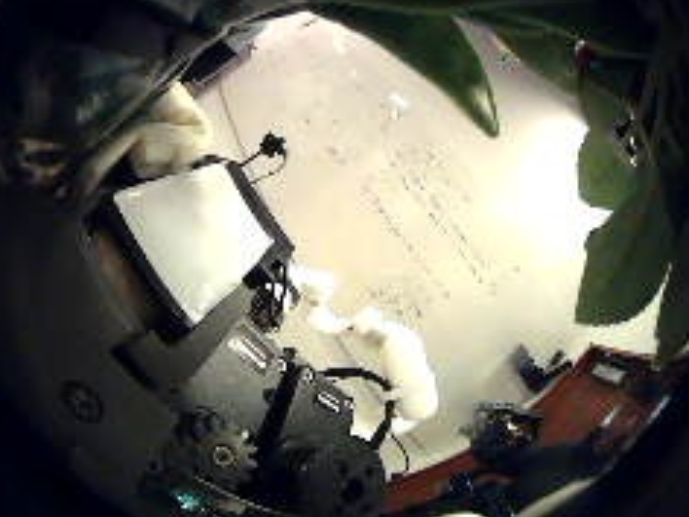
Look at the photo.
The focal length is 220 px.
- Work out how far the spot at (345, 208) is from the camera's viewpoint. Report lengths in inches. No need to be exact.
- ~45 inches.
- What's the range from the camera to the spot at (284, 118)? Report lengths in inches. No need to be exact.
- ~48 inches.
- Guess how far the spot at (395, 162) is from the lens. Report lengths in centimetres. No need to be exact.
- ~106 centimetres.
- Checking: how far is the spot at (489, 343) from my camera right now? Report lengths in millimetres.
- ~988 millimetres.
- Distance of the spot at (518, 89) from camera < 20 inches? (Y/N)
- N.
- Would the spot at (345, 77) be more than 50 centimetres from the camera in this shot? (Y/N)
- Y.
